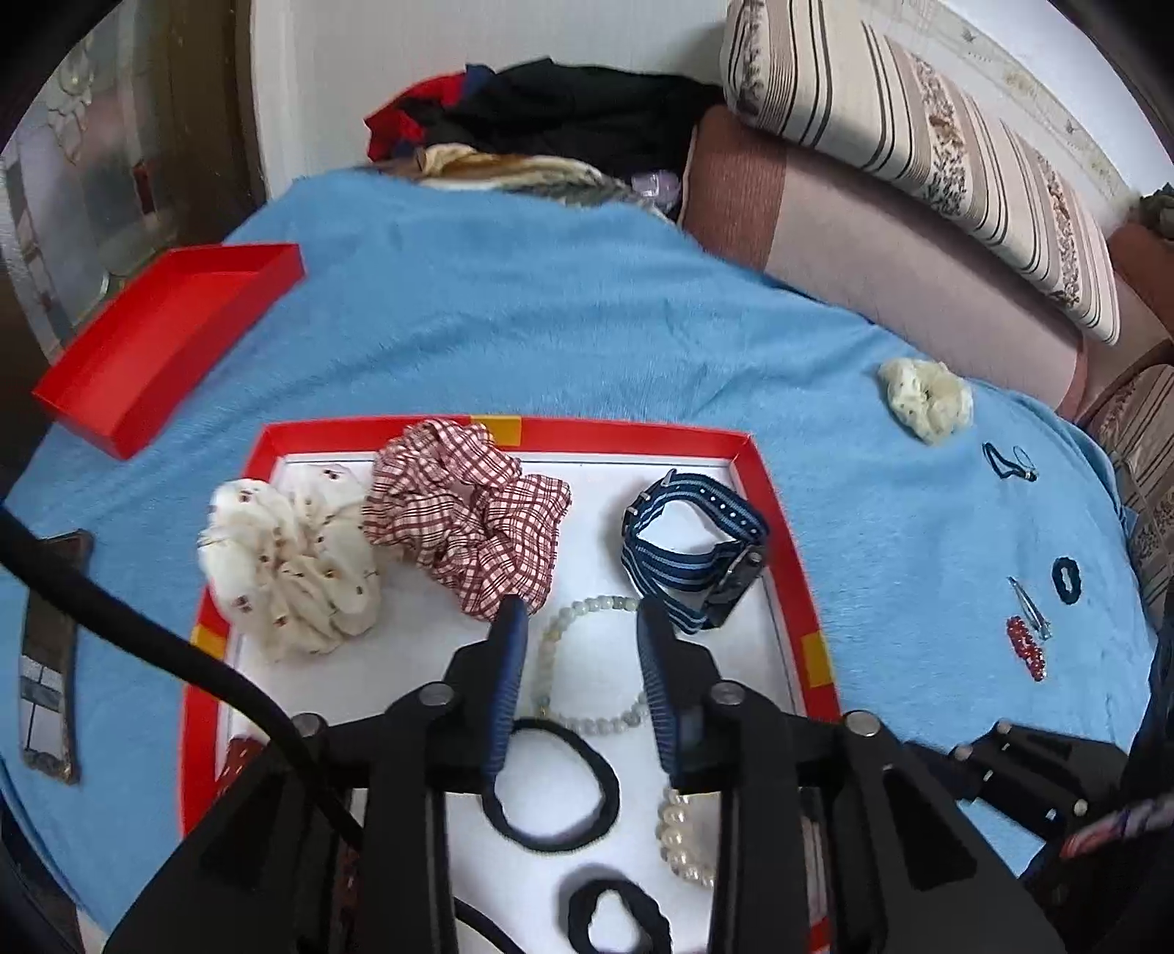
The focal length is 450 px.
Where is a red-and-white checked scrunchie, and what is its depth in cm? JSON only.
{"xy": [491, 548], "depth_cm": 17.1}
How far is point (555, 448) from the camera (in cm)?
22.9
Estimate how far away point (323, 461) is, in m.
0.208
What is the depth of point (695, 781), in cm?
6.6
